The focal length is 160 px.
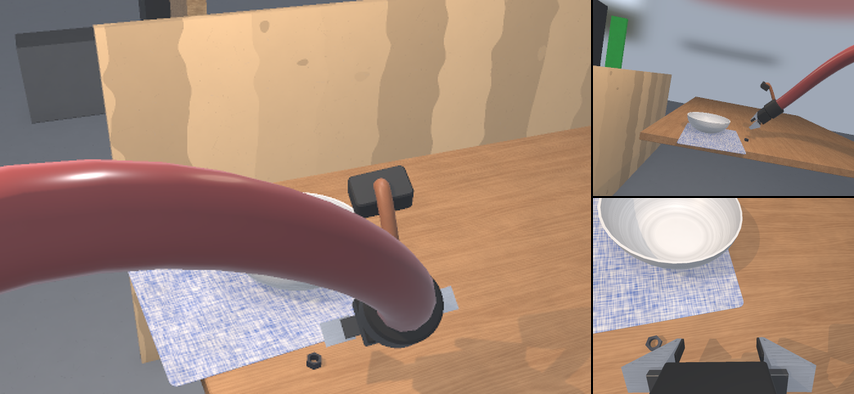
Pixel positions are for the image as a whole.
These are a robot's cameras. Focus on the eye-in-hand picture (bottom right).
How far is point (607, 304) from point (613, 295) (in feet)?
0.044

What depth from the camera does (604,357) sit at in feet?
0.615

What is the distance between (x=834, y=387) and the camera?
22.0cm

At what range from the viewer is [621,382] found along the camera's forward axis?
0.594 feet

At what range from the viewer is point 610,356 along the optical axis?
18.9cm

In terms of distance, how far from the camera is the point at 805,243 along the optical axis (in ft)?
1.043

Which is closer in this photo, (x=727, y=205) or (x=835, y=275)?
(x=727, y=205)

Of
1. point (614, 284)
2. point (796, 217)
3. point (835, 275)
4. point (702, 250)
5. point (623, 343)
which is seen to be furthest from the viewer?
point (796, 217)

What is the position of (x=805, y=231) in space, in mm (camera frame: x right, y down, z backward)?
(168, -133, -332)

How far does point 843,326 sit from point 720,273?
0.214m

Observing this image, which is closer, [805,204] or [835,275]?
[835,275]

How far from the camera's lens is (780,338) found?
23.4 centimetres

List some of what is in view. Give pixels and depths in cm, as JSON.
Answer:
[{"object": "nut", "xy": [650, 340], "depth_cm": 19.7}, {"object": "bowl", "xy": [672, 228], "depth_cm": 27.0}]

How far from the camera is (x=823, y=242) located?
329 mm

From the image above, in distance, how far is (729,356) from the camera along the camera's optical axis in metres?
0.212

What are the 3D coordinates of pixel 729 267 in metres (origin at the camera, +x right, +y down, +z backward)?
(0.010, -0.047, -0.265)

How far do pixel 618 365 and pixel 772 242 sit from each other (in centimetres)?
30.4

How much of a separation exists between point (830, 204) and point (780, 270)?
25.3cm
